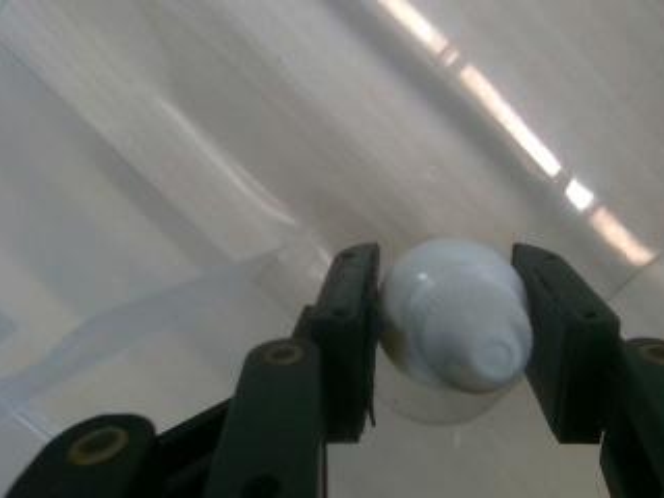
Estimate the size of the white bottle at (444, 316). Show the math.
Real span: about 2.7 cm
Opposite edges: (386, 316), (526, 316)
Span in pixels = 526 - 386 = 140 px
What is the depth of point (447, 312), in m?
0.08
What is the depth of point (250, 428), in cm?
5.5
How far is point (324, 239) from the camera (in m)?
0.16
